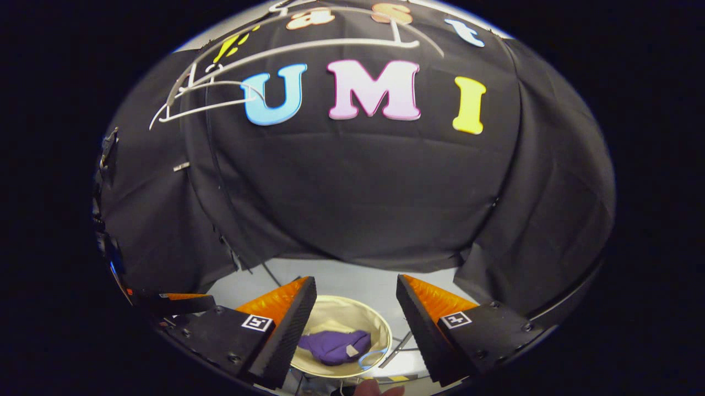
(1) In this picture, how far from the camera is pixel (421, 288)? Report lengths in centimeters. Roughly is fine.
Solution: 12 centimeters
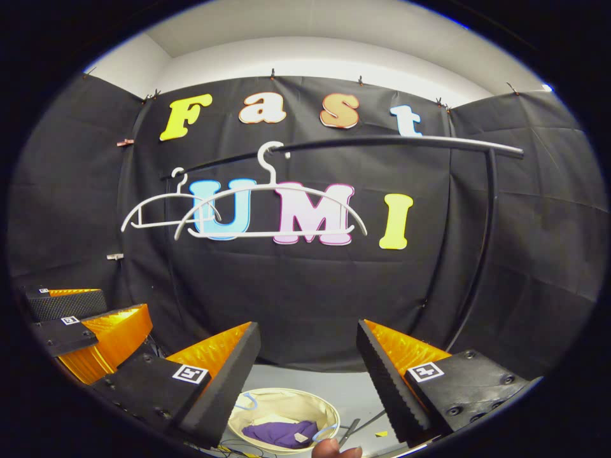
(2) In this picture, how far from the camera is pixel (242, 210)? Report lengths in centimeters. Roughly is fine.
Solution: 88 centimeters
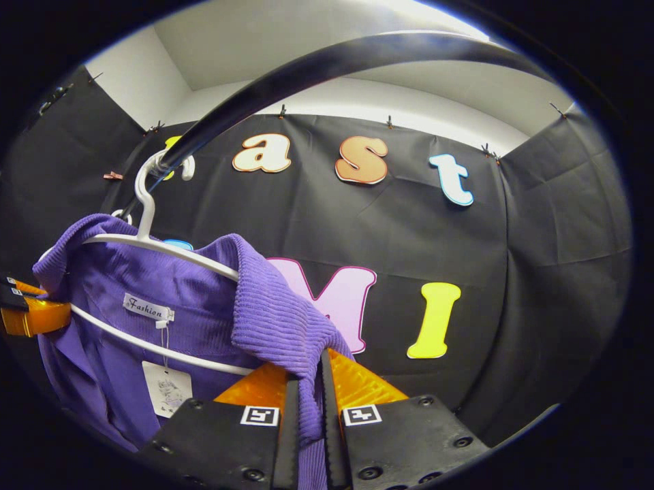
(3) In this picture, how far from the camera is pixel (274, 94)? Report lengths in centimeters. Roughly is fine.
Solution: 7 centimeters
